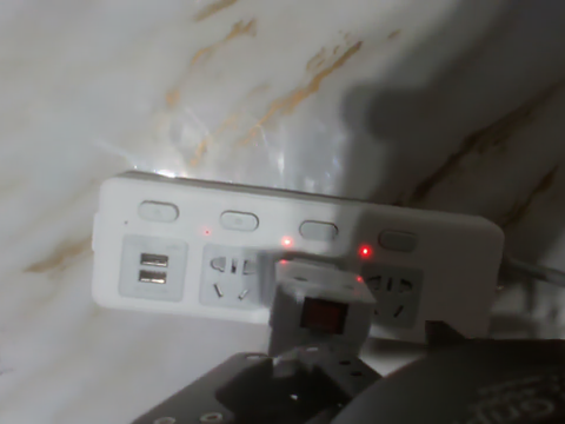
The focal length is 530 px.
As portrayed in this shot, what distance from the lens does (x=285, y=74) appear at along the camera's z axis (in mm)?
298

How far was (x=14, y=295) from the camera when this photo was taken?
1.019 ft

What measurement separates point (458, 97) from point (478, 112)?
1.5 centimetres

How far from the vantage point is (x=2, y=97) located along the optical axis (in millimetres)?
296

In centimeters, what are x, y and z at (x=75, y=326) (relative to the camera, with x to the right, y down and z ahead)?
(-12.1, 6.7, 31.4)

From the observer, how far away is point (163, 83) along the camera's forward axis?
0.297m

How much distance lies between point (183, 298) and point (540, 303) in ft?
0.694

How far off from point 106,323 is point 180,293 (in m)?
0.064

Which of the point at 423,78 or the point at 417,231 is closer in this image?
the point at 417,231

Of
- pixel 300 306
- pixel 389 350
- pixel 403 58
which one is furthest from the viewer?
pixel 389 350

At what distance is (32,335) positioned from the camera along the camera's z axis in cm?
31.4

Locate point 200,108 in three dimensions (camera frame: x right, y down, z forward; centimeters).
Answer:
(-4.6, -5.8, 30.0)

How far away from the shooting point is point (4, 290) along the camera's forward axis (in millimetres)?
310

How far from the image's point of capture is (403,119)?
30.3cm

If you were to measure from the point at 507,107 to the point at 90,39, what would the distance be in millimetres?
236

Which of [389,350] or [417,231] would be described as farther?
[389,350]

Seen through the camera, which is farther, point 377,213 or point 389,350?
point 389,350

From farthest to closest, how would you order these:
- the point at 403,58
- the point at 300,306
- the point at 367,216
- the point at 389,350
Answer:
1. the point at 389,350
2. the point at 403,58
3. the point at 367,216
4. the point at 300,306

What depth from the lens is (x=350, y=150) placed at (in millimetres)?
305

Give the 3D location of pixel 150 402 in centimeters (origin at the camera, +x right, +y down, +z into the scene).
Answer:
(-8.0, 11.5, 32.2)

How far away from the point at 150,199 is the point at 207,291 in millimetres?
57

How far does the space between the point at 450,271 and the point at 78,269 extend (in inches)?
8.24

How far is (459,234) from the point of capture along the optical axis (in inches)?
11.10
